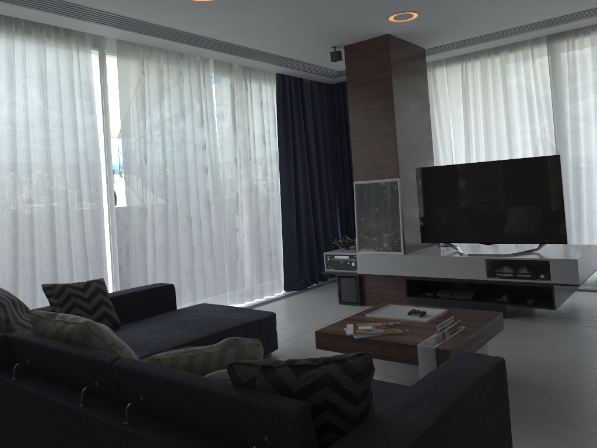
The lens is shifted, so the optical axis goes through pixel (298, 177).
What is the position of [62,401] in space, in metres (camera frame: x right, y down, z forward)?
(-0.85, 0.81, 1.87)

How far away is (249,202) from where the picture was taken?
5559 mm

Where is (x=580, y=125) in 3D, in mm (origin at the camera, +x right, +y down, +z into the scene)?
(2829, -524, 5158)

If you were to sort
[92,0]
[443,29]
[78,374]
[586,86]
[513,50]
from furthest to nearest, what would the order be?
1. [513,50]
2. [586,86]
3. [443,29]
4. [92,0]
5. [78,374]

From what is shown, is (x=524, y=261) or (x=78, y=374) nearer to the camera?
(x=78, y=374)

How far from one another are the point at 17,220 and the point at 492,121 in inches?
186

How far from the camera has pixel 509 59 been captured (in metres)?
5.59

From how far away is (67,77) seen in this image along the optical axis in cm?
412

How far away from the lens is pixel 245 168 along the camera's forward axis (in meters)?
5.58

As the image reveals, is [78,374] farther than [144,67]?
No

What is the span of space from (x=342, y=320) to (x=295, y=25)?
2510 millimetres

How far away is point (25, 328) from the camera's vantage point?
2.73m

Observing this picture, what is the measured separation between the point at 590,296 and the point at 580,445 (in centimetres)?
300

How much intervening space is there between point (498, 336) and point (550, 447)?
1620 mm

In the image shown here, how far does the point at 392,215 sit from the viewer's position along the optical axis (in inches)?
188

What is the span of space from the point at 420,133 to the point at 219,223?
2213mm

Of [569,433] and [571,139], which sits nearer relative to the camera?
[569,433]

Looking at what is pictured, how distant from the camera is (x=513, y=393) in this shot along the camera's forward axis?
2.72 meters

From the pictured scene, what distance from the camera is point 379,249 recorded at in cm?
485

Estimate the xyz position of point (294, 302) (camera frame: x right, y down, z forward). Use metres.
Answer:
(-0.05, 1.30, 5.37)

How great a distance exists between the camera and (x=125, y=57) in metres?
4.51

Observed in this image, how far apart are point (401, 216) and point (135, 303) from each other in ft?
7.87

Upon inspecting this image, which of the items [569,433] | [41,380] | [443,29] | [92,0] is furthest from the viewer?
[443,29]
